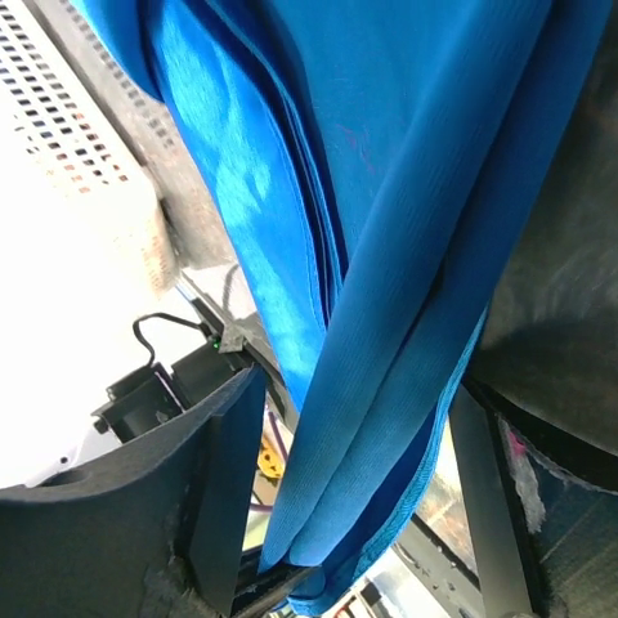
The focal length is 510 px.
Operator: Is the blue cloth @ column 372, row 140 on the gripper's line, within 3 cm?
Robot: nope
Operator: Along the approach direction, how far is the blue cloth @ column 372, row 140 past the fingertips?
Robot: Looks like 1 in.
